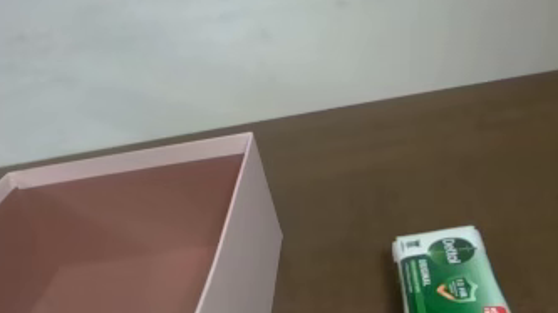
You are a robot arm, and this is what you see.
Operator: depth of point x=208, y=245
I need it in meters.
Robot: 0.439 m
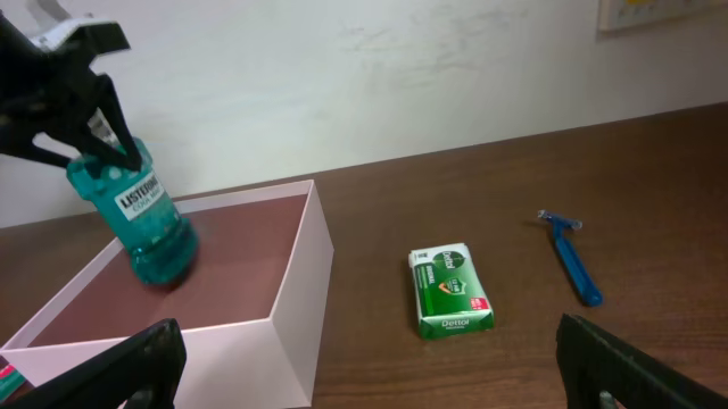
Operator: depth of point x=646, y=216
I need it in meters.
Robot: 0.376 m
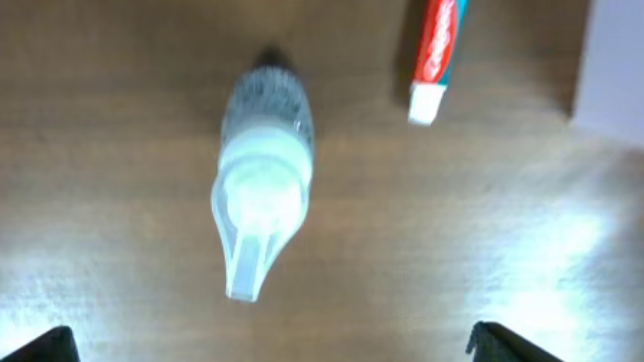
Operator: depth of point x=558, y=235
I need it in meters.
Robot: 0.362 m
